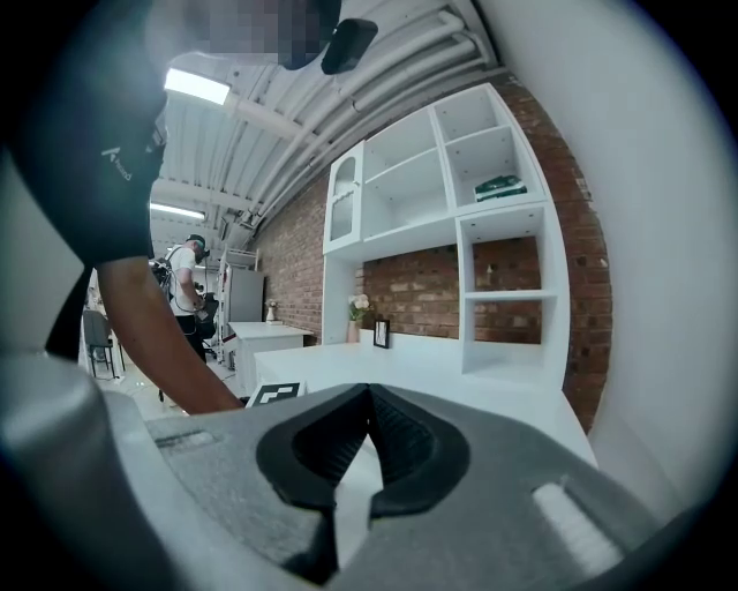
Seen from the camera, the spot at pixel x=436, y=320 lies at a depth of 33.9 in.
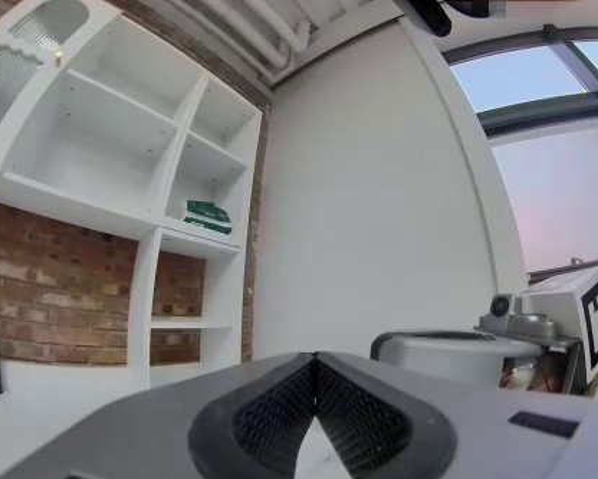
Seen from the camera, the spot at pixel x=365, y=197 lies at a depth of 34.7 in.
